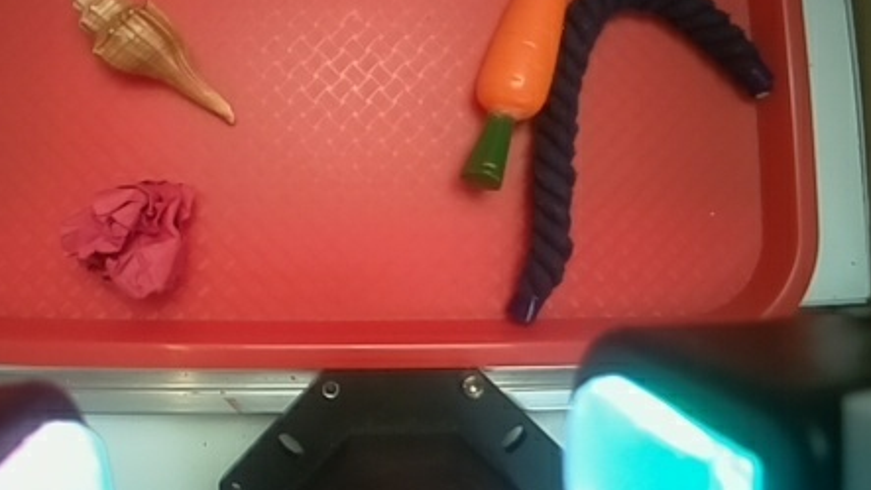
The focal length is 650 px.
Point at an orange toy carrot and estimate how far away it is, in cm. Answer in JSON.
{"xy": [523, 44], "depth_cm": 27.1}
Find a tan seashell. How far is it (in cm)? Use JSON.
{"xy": [148, 50], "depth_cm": 26.1}
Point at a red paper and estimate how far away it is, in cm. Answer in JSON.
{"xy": [130, 235], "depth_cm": 24.9}
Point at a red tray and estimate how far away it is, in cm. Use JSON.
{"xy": [339, 307], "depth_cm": 28.3}
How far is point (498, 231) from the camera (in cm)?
28.7
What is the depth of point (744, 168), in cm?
29.2
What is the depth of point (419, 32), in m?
0.290
